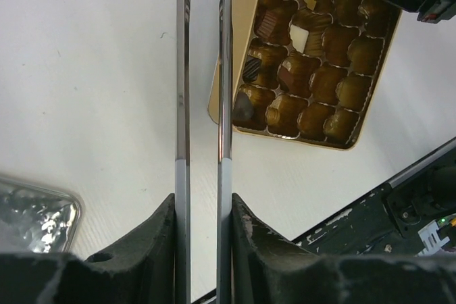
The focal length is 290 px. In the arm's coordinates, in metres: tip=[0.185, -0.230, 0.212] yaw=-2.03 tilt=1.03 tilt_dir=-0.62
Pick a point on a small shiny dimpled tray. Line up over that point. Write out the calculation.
Small shiny dimpled tray: pixel (319, 40)
Going straight down, the gripper lands at: (163, 201)
Error right in the picture ≈ 0.184 m
Error up in the picture ≈ 0.194 m
Picture right, in the arm's axes = (cos(yaw), sin(yaw)) = (cos(-2.03), sin(-2.03)) = (-0.443, -0.896)
Picture up, in the arm's axes = (-sin(yaw), cos(yaw)) = (0.896, -0.443)
Move = error right · picture right + error up · picture up = 0.184 · (-0.443, -0.896) + 0.194 · (0.896, -0.443) = (0.092, -0.251) m
Target = tip + move = (0.185, -0.230) + (0.092, -0.251) = (0.277, -0.481) m
Distance to move = √(0.092² + (-0.251)²) = 0.267 m
Lined up to begin with (within 0.02 m)? 0.267 ≥ 0.02, so no
